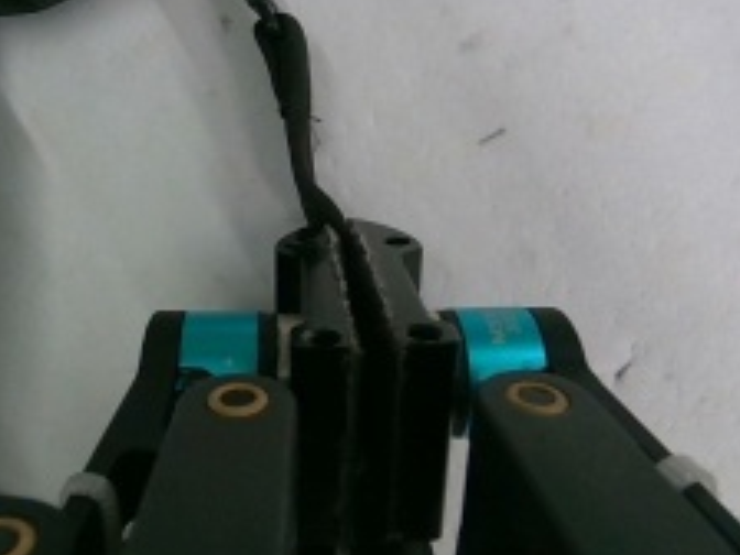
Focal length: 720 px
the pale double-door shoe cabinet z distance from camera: Not in frame.
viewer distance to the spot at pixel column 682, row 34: 12 cm.
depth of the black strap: 11 cm.
